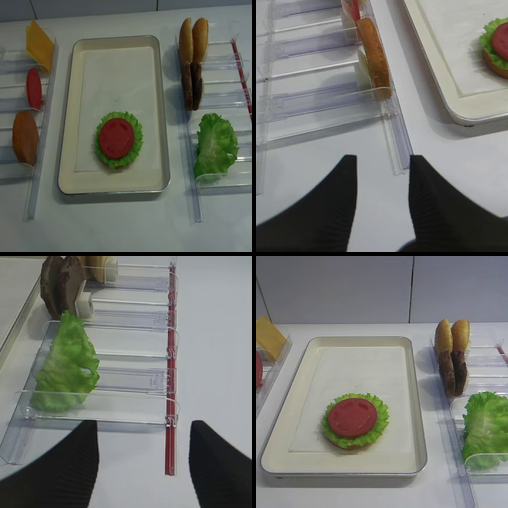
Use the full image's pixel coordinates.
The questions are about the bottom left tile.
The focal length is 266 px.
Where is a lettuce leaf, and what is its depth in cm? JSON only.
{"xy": [65, 368], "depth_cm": 29.2}
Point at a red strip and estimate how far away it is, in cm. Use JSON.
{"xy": [171, 442], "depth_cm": 29.9}
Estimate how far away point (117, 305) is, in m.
0.444
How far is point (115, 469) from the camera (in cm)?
28.0
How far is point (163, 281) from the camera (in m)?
0.485
